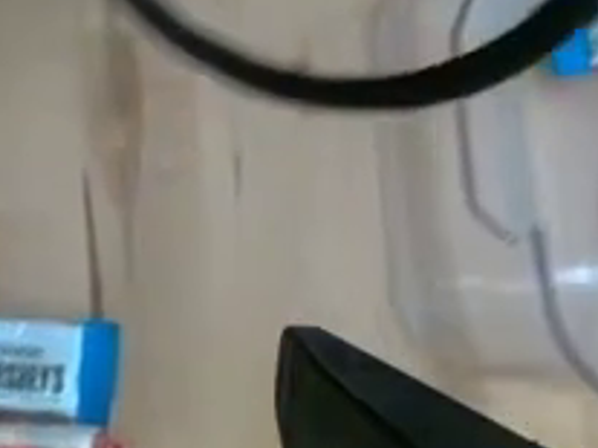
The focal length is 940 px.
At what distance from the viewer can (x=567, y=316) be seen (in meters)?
0.378

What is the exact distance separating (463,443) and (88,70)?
0.891 feet

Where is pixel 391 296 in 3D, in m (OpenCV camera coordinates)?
(0.031, 0.026, 0.356)

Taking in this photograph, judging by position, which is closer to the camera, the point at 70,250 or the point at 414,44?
the point at 70,250

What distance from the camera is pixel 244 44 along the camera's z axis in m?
0.352

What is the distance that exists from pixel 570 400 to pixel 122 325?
16.5 cm

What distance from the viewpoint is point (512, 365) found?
367mm

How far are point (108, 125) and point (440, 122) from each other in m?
0.125

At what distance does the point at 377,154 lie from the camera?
0.363m

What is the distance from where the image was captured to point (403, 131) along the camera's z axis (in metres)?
0.368

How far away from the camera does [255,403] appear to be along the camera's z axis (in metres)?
0.332

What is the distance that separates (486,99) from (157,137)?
0.128m

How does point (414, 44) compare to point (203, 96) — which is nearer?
point (203, 96)

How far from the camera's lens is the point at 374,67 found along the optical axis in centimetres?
36.8

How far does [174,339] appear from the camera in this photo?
1.069ft

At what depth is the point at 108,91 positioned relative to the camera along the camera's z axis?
13.06 inches

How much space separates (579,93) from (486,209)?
0.062m

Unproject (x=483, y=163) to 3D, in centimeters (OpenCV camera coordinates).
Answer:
(6.5, -2.3, 37.7)

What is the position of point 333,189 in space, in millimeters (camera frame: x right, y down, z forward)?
(11, -13, 355)

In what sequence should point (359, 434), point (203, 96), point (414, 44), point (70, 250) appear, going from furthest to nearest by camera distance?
point (414, 44) → point (203, 96) → point (70, 250) → point (359, 434)

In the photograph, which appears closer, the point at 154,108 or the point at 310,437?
the point at 310,437

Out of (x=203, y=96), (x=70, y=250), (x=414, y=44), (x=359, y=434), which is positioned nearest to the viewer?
(x=359, y=434)

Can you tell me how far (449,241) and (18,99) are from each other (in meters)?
0.164
